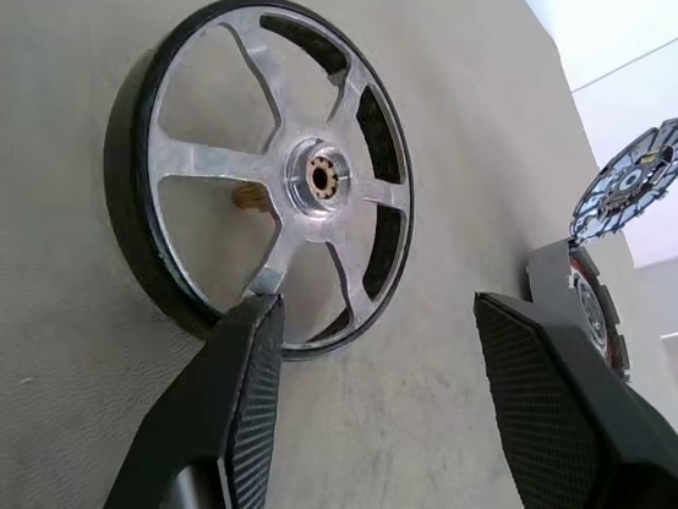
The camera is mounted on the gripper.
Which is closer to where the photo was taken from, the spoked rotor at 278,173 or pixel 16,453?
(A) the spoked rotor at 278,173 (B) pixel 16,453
(B)
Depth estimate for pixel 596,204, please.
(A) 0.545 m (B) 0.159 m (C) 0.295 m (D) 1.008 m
(C)
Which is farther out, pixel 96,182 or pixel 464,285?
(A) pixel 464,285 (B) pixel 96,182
(A)
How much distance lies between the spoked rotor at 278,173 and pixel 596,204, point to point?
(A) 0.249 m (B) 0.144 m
(A)
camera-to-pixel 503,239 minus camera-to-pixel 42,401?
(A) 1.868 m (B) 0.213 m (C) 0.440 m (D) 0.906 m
(B)
